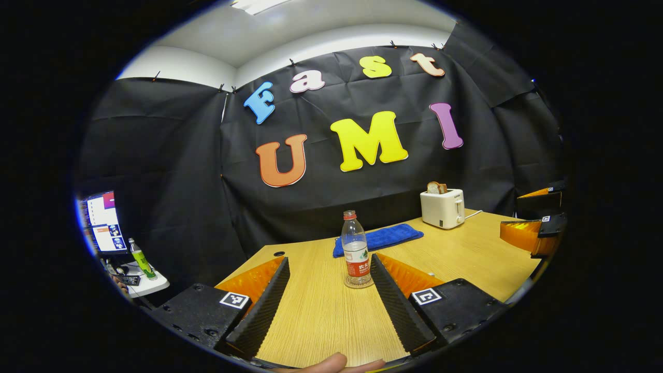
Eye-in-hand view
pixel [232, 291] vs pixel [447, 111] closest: pixel [232, 291]
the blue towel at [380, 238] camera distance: 56.4 centimetres
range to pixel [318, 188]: 75.6 centimetres
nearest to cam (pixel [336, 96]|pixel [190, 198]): pixel [190, 198]
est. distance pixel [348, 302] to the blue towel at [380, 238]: 34.1 centimetres
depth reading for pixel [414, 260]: 38.1 centimetres
